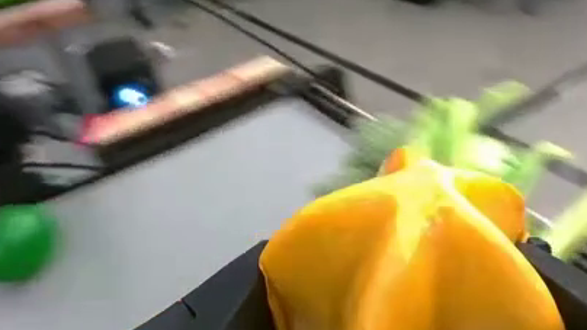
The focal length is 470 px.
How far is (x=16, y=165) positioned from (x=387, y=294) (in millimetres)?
574

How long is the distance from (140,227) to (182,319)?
459 millimetres

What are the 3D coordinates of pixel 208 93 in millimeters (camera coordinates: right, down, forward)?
(-122, -104, 727)

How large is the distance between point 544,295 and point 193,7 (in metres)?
4.325

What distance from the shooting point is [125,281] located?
1.468 feet

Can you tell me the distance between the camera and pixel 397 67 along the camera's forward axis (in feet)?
8.508

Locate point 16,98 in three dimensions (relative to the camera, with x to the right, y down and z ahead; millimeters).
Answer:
(-283, -68, 534)

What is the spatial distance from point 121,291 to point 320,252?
39.8 cm

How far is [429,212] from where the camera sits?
7.9 centimetres

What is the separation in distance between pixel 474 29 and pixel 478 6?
423 millimetres

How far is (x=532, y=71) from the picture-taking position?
7.489 ft

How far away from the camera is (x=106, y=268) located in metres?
0.468

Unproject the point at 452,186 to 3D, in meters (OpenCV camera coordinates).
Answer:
(0.030, 0.004, 0.085)

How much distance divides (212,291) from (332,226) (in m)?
0.023

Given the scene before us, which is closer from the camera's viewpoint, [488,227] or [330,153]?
[488,227]

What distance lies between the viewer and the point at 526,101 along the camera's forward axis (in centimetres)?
206.9

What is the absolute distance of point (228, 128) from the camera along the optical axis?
2.108 ft

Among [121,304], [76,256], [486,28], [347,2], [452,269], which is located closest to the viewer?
[452,269]

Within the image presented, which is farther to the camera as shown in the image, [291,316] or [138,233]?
[138,233]

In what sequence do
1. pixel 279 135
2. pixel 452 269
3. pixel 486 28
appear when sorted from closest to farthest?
1. pixel 452 269
2. pixel 279 135
3. pixel 486 28

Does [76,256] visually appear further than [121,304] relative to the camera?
Yes

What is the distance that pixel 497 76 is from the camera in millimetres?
2308

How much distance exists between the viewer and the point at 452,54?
260.5 centimetres
